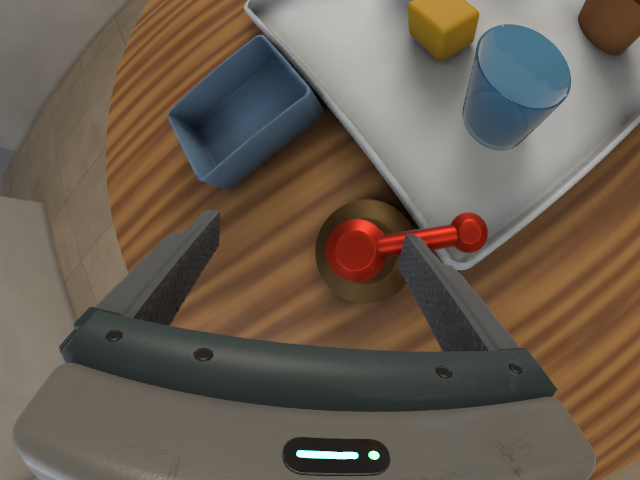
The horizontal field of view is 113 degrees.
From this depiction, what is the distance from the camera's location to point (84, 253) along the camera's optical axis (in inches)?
54.39

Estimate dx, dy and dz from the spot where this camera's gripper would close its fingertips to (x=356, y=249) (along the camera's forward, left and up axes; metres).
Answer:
(0.011, -0.030, -0.007)

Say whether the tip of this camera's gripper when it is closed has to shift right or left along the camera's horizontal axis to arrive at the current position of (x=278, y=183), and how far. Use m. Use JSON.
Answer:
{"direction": "left", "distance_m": 0.035}

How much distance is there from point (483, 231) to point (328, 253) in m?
0.109

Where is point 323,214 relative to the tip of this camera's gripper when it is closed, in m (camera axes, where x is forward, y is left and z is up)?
(0.089, -0.008, 0.023)

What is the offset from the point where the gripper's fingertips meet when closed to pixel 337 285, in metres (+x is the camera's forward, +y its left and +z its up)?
(0.069, -0.020, -0.040)

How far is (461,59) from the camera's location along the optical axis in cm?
26.1

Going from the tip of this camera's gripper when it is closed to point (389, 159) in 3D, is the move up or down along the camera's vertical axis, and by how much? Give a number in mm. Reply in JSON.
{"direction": "up", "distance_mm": 71}

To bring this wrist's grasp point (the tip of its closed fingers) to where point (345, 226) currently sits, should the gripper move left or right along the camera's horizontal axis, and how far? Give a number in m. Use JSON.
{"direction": "right", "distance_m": 0.023}

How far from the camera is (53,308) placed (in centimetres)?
129.1

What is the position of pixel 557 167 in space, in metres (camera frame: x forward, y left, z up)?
(0.234, -0.216, 0.066)

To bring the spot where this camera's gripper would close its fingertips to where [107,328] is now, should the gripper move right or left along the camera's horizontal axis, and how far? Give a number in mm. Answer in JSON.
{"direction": "left", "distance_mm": 49}

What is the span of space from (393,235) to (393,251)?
0.011 meters

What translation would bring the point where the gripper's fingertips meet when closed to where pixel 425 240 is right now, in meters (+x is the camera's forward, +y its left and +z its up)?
(0.001, -0.076, -0.001)

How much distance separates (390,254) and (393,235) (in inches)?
0.52

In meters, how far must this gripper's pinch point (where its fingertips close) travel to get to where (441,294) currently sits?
0.093

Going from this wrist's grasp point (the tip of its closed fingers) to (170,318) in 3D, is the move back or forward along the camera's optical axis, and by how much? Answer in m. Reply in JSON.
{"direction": "back", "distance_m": 0.084}

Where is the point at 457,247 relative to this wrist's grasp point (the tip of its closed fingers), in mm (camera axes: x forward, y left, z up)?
(-2, -99, -5)

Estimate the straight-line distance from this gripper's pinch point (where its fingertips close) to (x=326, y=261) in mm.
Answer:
75

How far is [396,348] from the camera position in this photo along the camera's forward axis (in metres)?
0.273
